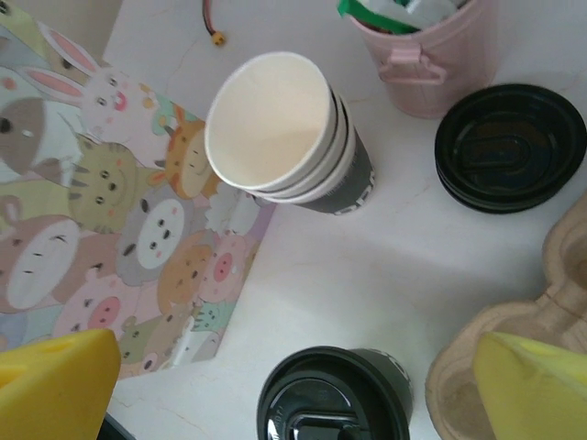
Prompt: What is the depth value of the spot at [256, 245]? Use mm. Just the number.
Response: 366

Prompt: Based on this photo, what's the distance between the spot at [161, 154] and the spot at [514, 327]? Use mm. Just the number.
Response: 244

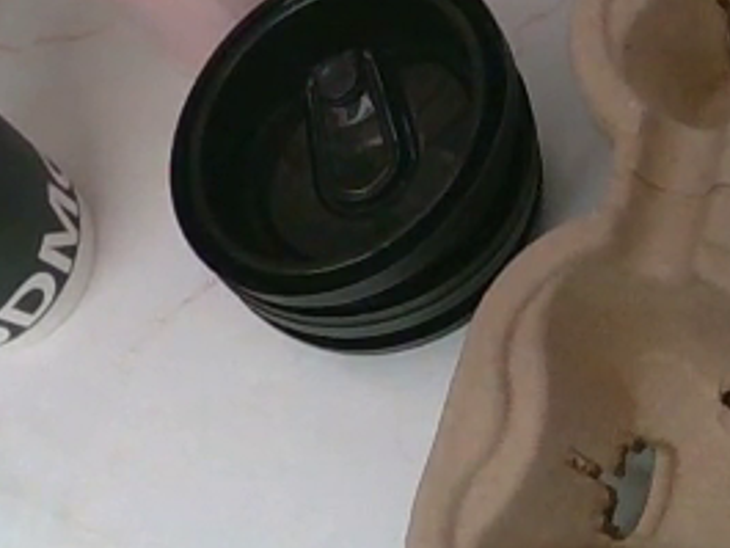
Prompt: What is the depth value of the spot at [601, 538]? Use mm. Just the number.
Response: 236

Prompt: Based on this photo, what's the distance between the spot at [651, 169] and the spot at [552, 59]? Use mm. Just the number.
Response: 93

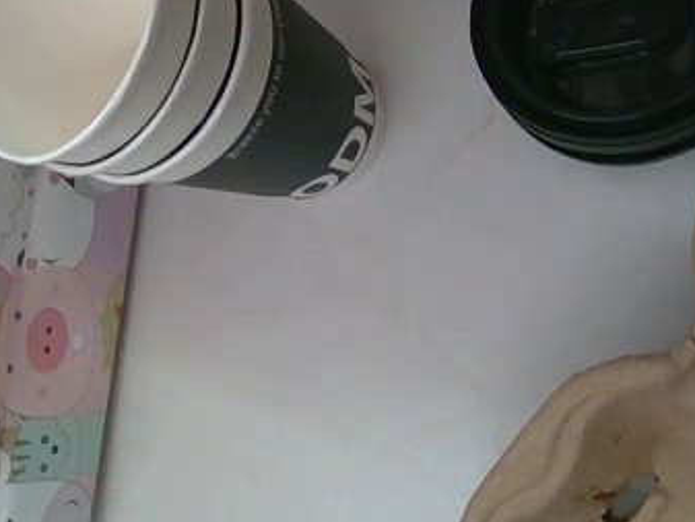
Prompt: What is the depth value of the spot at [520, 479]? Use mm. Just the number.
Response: 229

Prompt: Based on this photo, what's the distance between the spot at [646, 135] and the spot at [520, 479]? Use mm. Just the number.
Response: 105

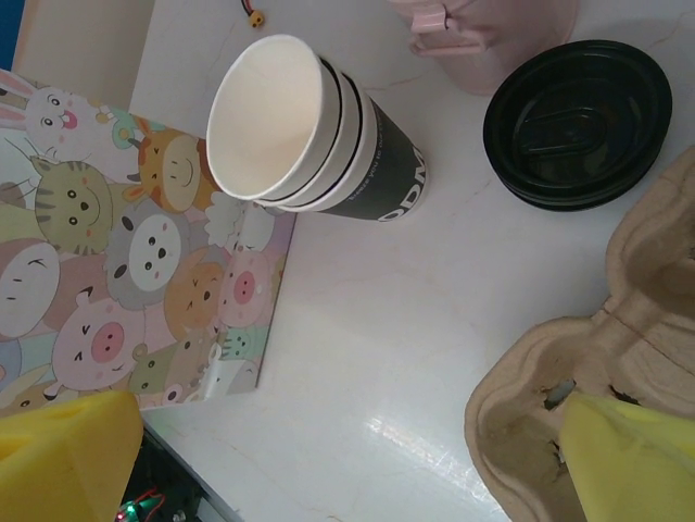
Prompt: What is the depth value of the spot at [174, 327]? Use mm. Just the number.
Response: 309

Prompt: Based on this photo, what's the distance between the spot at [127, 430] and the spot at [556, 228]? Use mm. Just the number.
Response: 256

